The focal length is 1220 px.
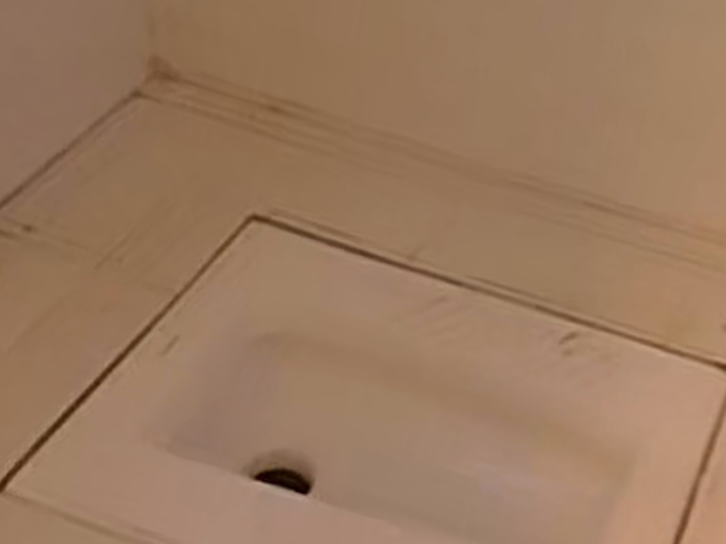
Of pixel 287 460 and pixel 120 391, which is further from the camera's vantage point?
pixel 287 460

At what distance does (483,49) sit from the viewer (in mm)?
1541

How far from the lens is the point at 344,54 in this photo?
1.586 m

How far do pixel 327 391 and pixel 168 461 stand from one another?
0.241m

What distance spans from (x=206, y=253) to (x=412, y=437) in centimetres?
33.9

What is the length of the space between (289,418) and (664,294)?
17.41 inches

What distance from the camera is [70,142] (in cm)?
149.1

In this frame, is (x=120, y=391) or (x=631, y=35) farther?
(x=631, y=35)

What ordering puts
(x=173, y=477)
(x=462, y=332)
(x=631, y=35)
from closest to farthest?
(x=173, y=477), (x=462, y=332), (x=631, y=35)

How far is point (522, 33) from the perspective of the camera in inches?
60.07

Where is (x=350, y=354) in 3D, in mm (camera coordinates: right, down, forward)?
(-13, 93, 1369)

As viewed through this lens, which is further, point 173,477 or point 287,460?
point 287,460

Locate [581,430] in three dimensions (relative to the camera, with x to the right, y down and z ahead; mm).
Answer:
(226, 165, 1247)

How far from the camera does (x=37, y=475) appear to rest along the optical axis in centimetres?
117.1

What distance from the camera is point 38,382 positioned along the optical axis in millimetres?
1329

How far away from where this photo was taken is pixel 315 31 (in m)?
1.581

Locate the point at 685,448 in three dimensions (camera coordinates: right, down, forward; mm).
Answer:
(319, 174, 1180)

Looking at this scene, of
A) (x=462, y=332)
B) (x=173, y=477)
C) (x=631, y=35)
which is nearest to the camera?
(x=173, y=477)

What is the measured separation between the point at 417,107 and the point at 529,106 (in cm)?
14.4

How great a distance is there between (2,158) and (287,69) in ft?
1.258

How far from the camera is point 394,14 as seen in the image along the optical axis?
1557mm

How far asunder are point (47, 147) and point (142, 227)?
14.1 centimetres

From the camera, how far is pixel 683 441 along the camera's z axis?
1187 mm
